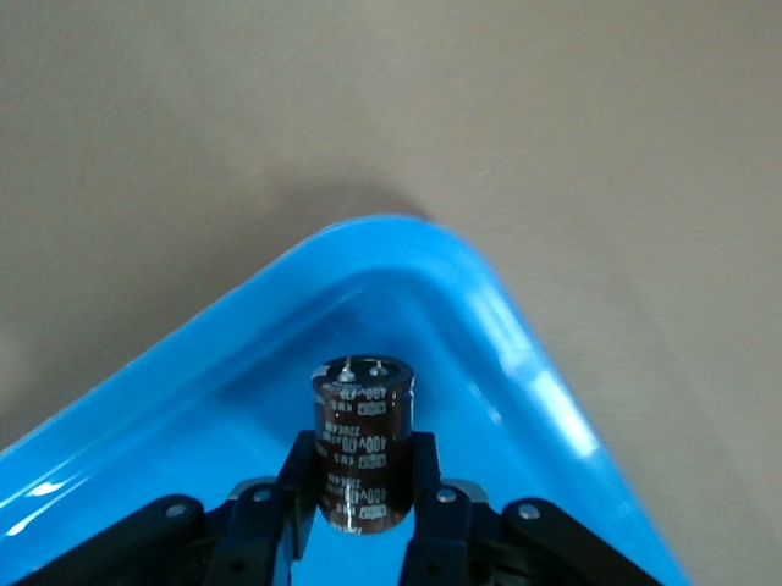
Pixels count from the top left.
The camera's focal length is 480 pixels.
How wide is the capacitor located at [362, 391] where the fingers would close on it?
Best guess: 2.7 centimetres.

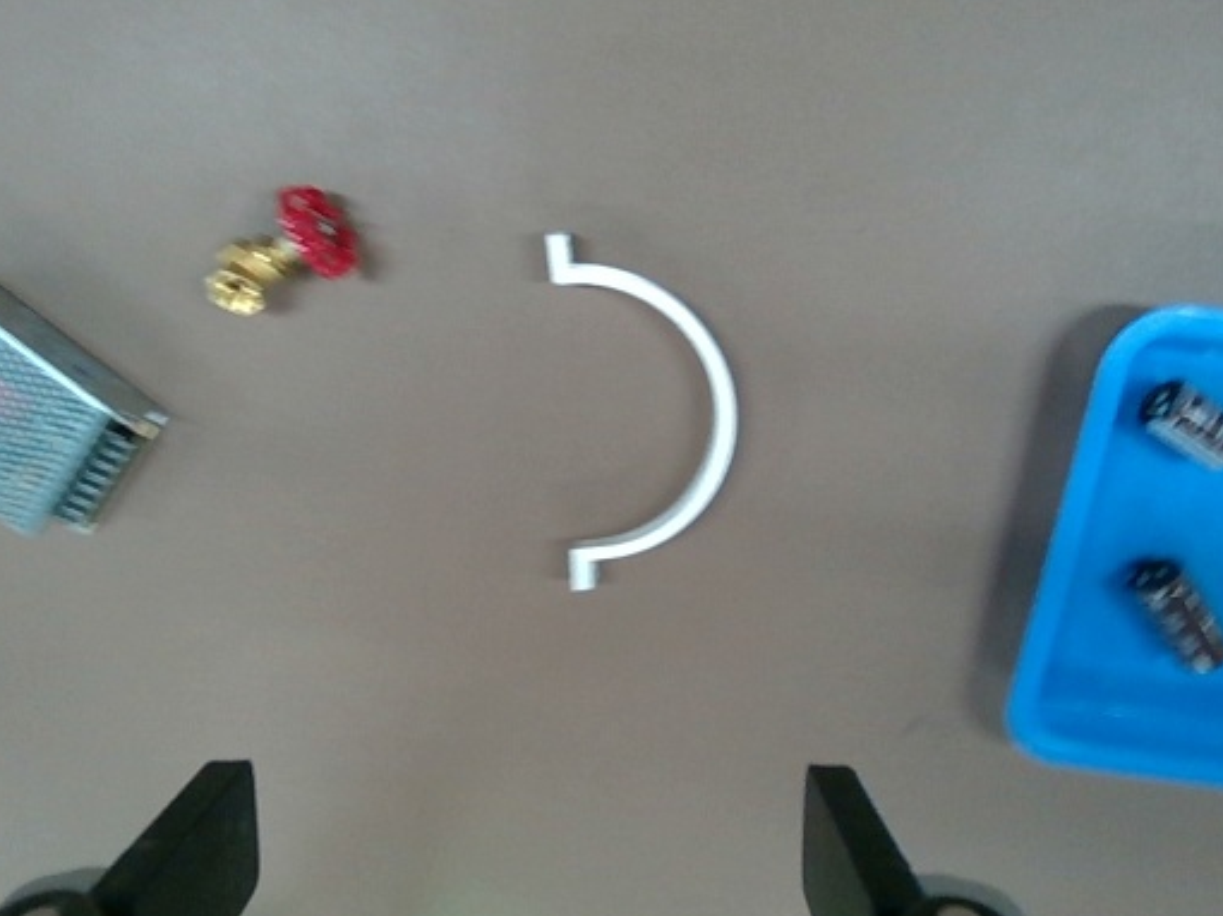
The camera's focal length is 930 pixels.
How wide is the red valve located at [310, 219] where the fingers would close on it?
Best guess: 4.9 centimetres.

